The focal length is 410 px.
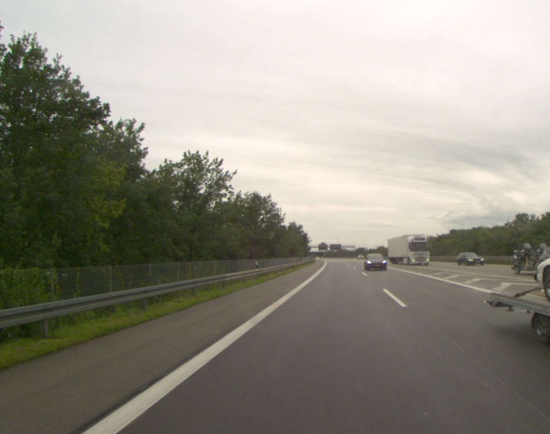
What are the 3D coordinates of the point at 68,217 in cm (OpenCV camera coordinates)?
(-580, 10, 1304)

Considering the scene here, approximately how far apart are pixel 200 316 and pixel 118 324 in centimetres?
228

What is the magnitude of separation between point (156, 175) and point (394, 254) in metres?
43.6

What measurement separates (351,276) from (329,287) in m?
8.40

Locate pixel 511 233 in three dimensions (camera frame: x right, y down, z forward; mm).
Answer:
(33920, 2206, 53421)

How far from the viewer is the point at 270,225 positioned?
60027mm

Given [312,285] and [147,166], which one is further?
[147,166]

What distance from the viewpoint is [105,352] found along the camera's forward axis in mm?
8035

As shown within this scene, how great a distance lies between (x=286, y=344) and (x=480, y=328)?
4.17m

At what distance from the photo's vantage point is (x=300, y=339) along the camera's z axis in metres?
7.98

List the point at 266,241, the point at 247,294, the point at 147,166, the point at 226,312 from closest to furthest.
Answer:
the point at 226,312 < the point at 247,294 < the point at 147,166 < the point at 266,241

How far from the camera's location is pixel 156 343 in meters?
8.66

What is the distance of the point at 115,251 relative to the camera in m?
21.3

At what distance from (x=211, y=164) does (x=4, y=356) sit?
22.2 meters

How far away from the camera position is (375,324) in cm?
897

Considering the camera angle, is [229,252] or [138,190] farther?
[229,252]

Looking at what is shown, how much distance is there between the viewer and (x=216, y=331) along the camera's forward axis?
9508 millimetres

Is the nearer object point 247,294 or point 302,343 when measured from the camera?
point 302,343

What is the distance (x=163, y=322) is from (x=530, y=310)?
30.2ft

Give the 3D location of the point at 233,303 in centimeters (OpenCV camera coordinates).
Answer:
(-144, 327, 1544)

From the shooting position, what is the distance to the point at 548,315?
217 inches

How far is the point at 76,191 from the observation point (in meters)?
13.7

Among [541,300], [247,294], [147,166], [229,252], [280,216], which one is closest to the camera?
[541,300]
